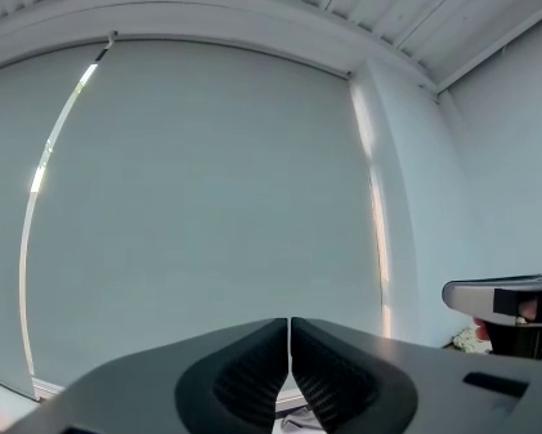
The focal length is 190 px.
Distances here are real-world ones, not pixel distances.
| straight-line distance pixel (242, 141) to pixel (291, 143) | 295 millimeters. |
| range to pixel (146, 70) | 1013 millimeters. |
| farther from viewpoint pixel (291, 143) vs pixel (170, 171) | Pixel (291, 143). |
